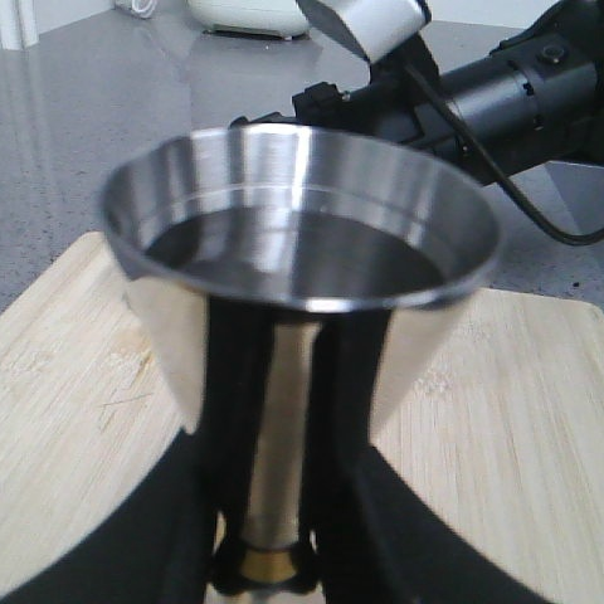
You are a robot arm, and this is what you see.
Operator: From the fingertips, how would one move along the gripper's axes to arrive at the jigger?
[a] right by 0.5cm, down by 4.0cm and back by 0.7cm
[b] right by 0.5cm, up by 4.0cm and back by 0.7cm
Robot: [b]
